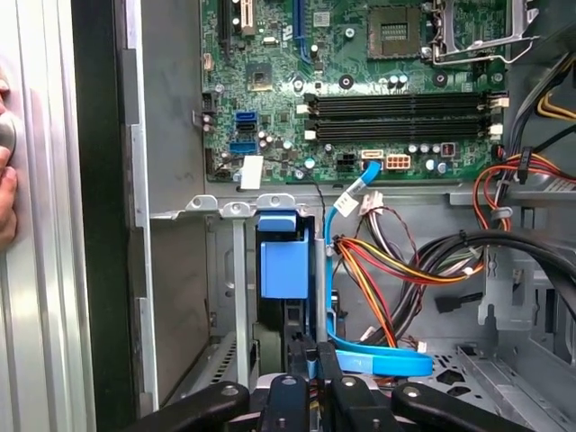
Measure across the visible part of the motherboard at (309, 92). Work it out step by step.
Actual span ≈ 23.6 cm
Edge pixels: (202, 92), (502, 92)
Span in pixels = 502 - 202 = 300 px
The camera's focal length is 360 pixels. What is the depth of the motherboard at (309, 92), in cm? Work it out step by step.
Depth = focal length × actual span / span in pixels = 360 × 23.6 / 300 = 28.3 cm
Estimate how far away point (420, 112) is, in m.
0.279
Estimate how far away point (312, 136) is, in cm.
27.3
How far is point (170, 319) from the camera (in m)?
0.229
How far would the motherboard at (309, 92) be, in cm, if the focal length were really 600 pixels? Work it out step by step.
Depth = focal length × actual span / span in pixels = 600 × 23.6 / 300 = 47.2 cm
